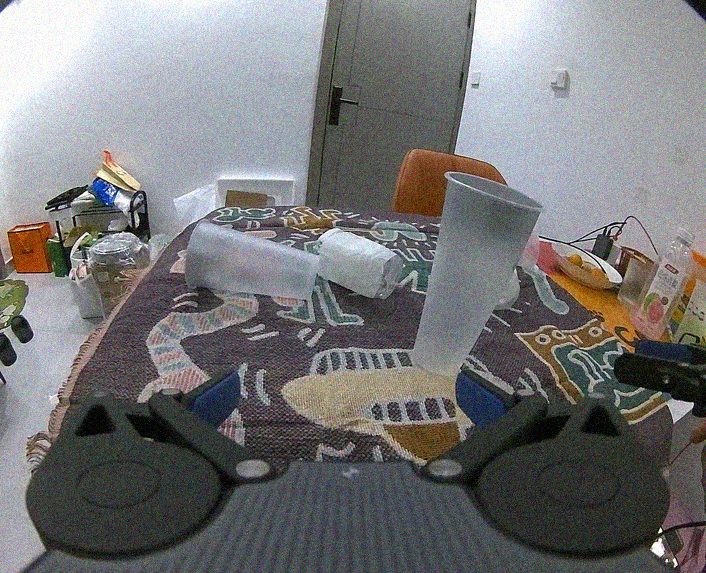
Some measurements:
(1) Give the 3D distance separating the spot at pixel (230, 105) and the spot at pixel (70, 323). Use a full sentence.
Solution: The estimated distance from the spot at pixel (70, 323) to the spot at pixel (230, 105) is 148.1 centimetres.
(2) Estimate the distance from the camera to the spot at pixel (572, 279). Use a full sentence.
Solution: The range from the camera to the spot at pixel (572, 279) is 61.3 centimetres.
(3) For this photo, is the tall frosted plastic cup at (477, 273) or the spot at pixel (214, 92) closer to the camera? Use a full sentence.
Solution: Between the tall frosted plastic cup at (477, 273) and the spot at pixel (214, 92), the lens is nearest to the tall frosted plastic cup at (477, 273).
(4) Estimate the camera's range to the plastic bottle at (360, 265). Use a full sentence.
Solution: In this image, the depth of the plastic bottle at (360, 265) is roughly 39.6 centimetres.
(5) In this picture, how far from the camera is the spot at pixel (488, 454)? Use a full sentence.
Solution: The distance between the lens and the spot at pixel (488, 454) is 6.3 centimetres.
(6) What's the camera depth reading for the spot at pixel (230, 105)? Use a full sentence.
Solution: From the viewpoint of this photo, the spot at pixel (230, 105) is 152.3 centimetres away.
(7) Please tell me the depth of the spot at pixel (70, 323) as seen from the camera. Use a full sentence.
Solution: Relative to the camera, the spot at pixel (70, 323) sits at a depth of 126.8 centimetres.
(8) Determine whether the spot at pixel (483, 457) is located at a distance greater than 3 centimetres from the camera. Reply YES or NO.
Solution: YES
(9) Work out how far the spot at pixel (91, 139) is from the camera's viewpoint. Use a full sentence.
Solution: The distance between the lens and the spot at pixel (91, 139) is 137.7 centimetres.
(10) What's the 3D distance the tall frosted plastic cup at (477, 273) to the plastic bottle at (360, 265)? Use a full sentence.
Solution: The plastic bottle at (360, 265) lies at a distance from the tall frosted plastic cup at (477, 273) of about 17.4 centimetres.
